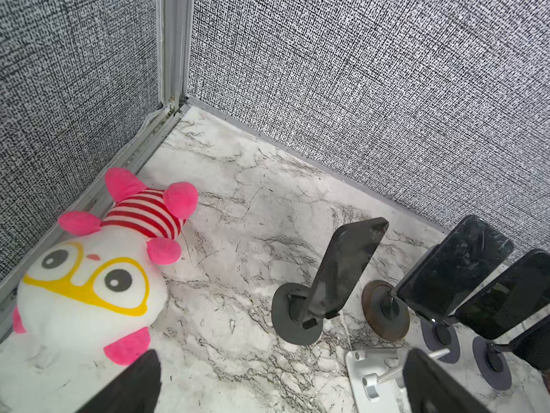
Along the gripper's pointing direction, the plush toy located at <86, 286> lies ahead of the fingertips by 11 centimeters.
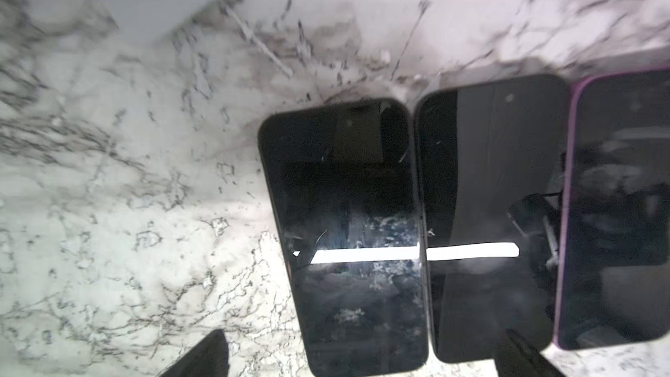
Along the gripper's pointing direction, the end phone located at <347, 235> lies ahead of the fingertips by 5 centimeters.
